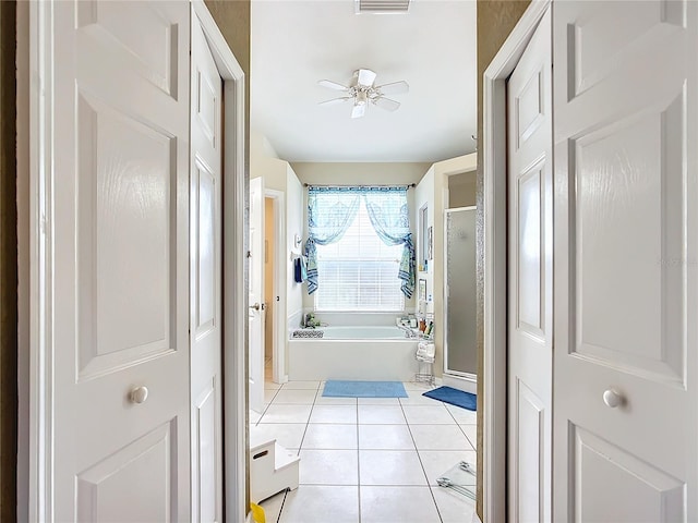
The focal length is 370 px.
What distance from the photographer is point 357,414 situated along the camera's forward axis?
3080 millimetres

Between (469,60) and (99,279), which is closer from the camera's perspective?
(99,279)

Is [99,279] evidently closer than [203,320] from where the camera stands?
Yes

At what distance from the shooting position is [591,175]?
893mm

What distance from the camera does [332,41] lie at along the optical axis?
98.7 inches

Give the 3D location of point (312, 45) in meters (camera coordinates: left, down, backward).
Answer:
(0.25, -1.49, -2.53)

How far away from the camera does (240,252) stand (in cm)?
150

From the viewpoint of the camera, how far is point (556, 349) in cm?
102

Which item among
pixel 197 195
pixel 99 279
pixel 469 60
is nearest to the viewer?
pixel 99 279

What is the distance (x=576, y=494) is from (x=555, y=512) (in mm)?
128

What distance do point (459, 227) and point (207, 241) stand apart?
308cm

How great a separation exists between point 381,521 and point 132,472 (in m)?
1.37

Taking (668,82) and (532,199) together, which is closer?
(668,82)

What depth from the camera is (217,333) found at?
1412 mm

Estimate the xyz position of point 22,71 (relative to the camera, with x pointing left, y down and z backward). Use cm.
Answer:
(54, -32, -61)

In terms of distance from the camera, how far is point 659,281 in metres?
0.72

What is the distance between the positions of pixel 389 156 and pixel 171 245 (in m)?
4.44

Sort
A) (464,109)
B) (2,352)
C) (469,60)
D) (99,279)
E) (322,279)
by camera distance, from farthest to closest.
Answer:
(322,279) > (464,109) > (469,60) > (99,279) > (2,352)

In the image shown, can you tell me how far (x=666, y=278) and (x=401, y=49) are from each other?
2.46 meters

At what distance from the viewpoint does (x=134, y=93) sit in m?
0.84

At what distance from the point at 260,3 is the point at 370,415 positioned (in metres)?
3.02

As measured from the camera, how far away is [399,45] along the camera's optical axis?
8.40 ft

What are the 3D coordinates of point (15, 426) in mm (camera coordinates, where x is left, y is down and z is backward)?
(591, 293, -652)
